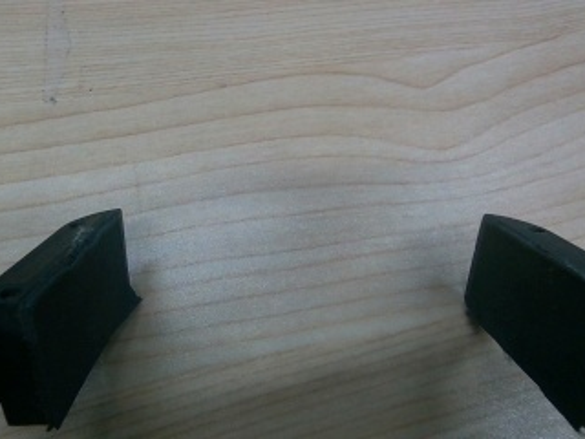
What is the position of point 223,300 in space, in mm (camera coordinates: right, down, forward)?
(-17, 20, 98)

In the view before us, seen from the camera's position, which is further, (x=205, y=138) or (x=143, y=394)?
(x=205, y=138)

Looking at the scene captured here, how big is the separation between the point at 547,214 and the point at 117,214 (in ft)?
0.372

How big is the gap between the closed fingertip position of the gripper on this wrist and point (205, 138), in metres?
0.042

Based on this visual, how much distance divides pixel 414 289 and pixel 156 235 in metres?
0.068

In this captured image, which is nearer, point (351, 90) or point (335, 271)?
point (335, 271)

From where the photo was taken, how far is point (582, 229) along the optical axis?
115 millimetres

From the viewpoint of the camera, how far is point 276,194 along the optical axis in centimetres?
11.2

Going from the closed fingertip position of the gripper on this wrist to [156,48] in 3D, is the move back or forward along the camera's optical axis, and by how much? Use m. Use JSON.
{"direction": "forward", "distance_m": 0.020}

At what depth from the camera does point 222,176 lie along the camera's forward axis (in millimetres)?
113

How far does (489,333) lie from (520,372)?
13mm

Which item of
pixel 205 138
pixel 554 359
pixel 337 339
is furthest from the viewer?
pixel 205 138

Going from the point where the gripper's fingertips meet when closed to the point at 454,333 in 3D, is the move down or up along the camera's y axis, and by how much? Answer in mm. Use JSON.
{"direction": "down", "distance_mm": 20}

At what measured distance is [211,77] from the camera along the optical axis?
0.130m

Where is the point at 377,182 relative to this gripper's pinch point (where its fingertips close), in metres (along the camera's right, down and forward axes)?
(0.024, -0.018, 0.003)

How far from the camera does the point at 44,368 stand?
0.193ft

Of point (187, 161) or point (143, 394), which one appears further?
point (187, 161)

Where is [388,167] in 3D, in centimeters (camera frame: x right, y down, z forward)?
(2.8, -1.5, 11.9)

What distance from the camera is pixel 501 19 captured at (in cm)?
15.2

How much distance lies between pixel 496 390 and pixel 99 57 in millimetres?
151

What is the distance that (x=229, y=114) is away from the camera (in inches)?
4.86

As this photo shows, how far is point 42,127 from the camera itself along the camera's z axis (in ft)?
0.382

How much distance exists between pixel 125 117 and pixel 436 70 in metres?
0.104

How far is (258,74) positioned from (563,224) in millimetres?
101

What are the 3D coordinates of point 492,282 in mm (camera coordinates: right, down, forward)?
(40, 13, 82)

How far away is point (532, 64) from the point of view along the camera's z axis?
0.468ft

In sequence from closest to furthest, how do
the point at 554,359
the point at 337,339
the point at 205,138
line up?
the point at 554,359 → the point at 337,339 → the point at 205,138
